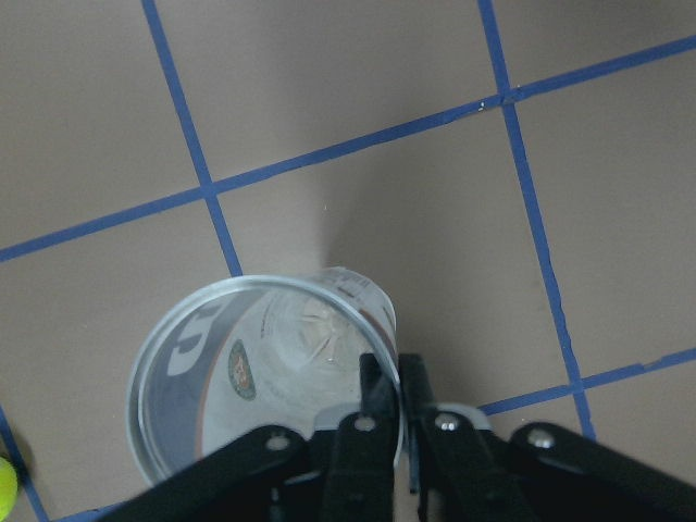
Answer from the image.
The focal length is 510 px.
[request] In this picture, how far from the camera is pixel (670, 444)? (in cm) Return JSON.
[reply] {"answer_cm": 42.2}
[request] Please estimate how far pixel (435, 358) lies from pixel (653, 353). (in cm) Return JSON.
[reply] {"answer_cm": 17.6}
[request] am i right that pixel (464, 474) is further from camera than pixel (421, 218)
Return JSON.
[reply] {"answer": false}
[request] Now find how far pixel (670, 444) is from pixel (421, 218). (in cm) Return JSON.
[reply] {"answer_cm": 28.2}
[request] Can you tell how far pixel (587, 400) is from the camera? (in cm) Return JSON.
[reply] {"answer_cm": 41.9}
[request] distance camera pixel (653, 353)
(in cm) Return JSON.
[reply] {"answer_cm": 41.2}
